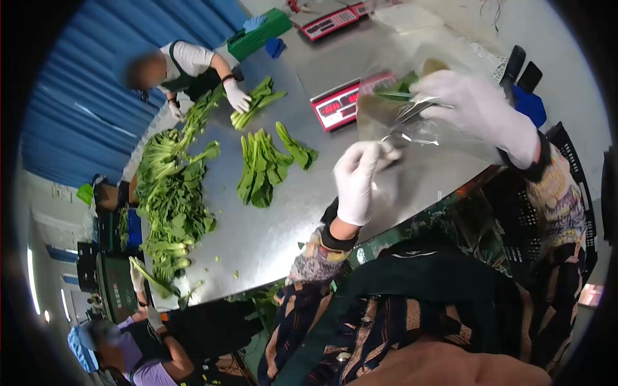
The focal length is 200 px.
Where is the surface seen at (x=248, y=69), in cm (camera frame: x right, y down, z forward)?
(-51.4, -97.1, 122.8)

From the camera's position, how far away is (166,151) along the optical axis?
102.8cm

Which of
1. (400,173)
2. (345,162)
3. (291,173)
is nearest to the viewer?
(345,162)

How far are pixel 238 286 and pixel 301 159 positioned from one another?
0.523m

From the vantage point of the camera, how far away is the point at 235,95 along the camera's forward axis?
76.6 centimetres

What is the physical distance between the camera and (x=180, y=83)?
2.846ft

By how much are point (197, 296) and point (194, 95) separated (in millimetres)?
1203

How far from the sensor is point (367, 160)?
0.734 feet

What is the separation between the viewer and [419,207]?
0.488m

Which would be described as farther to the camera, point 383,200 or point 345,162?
point 383,200

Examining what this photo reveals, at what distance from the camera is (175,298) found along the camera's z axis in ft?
2.578

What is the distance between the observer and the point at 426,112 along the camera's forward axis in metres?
0.195

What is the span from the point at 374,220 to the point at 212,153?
0.800 m

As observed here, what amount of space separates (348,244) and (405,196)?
29.4 cm

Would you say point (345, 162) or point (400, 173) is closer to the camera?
point (345, 162)

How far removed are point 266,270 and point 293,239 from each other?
14.5cm

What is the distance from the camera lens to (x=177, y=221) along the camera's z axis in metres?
0.790

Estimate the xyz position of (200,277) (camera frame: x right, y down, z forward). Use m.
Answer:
(-0.529, 0.375, 0.742)

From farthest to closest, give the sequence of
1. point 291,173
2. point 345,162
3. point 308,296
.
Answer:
point 291,173
point 308,296
point 345,162

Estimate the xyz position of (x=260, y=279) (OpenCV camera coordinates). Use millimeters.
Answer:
(-187, 287, 618)

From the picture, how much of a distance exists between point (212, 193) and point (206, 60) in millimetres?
699

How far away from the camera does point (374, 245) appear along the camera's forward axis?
1.251m

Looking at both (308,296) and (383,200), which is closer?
(308,296)
